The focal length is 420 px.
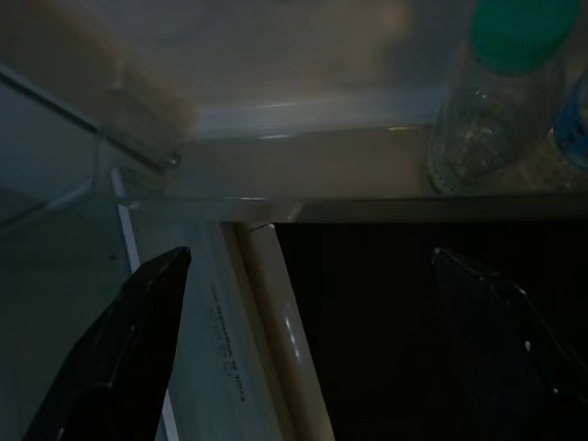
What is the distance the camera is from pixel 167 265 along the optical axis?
0.091 m

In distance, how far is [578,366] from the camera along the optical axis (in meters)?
0.066

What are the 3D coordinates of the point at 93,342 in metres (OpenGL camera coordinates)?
(-0.034, -0.021, -0.072)

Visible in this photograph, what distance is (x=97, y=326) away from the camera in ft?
0.248

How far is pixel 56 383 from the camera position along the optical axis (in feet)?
0.219

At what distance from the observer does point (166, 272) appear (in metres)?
0.089

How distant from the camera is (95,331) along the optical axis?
0.245ft

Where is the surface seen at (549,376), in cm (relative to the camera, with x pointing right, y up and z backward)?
(3.9, -2.4, -6.5)

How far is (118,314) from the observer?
7.8 centimetres

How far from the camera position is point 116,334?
73 millimetres

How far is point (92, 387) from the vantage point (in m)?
0.064

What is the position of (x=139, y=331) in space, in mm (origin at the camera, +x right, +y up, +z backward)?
(-27, -19, -74)

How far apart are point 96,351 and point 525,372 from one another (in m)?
0.071
